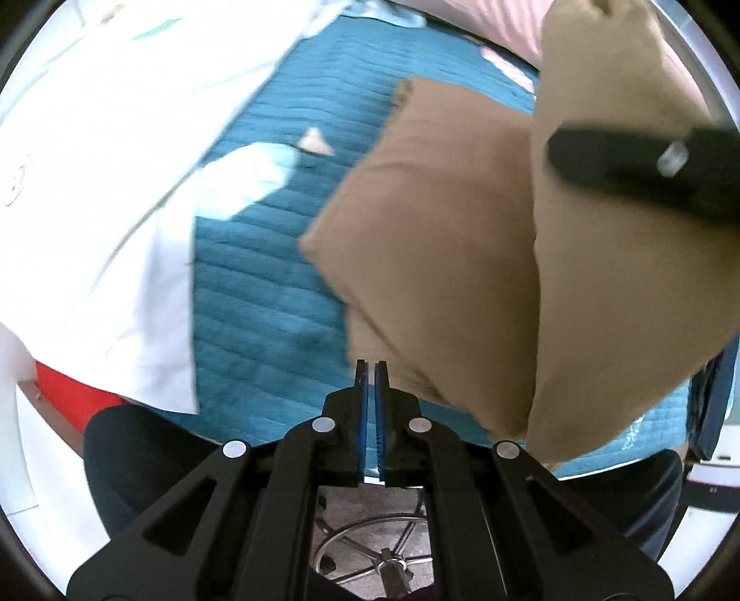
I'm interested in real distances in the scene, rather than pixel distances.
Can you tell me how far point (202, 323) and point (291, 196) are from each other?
0.133 metres

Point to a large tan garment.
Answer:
[444, 241]

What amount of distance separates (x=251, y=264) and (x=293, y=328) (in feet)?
0.208

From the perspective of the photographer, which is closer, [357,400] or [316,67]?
[357,400]

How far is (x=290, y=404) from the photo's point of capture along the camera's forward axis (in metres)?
0.204

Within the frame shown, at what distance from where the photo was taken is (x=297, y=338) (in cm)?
21.4

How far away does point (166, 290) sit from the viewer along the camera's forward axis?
191mm

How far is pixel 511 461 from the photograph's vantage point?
61 millimetres

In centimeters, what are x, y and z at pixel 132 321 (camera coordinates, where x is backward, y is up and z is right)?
(-17.6, -1.9, -19.9)

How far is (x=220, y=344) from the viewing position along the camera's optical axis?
0.201 metres

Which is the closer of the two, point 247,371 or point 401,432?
point 401,432

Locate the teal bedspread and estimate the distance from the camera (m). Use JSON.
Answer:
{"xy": [259, 287], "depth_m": 0.215}

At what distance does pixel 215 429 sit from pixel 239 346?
0.076 meters

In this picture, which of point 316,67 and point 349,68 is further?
point 349,68

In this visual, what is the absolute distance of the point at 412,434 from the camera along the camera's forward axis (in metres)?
0.074

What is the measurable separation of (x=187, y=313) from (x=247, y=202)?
106 millimetres

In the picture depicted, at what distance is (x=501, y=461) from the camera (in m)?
0.061

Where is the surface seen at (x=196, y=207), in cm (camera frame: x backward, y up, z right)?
(-20.2, 7.8, -14.9)

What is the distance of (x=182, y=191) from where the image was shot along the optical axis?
19.7cm
